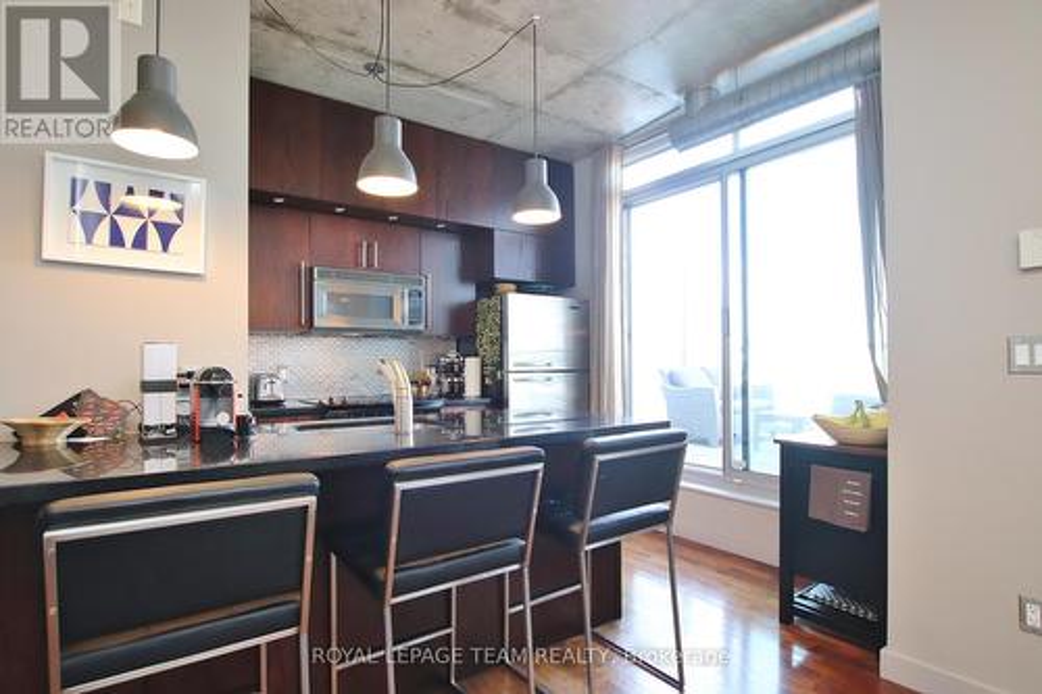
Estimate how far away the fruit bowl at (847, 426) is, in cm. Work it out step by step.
Edges: (813, 421), (889, 421)
Real size ≈ 34.9 cm
Size in pixels = 889 − 813 = 76 px
Focal length ≈ 540 px
Depth = focal length × real size / size in pixels = 540 × 34.9 / 76 = 248.0 cm
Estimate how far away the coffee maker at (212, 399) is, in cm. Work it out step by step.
Edges: (199, 369), (199, 440)
Real size ≈ 27.3 cm
Size in pixels = 440 − 369 = 71 px
Depth = focal length × real size / size in pixels = 540 × 27.3 / 71 = 207.6 cm
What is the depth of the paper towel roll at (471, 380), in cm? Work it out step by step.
Edges: (472, 356), (472, 399)
Real size ≈ 35.3 cm
Size in pixels = 399 − 356 = 43 px
Depth = focal length × real size / size in pixels = 540 × 35.3 / 43 = 443.3 cm
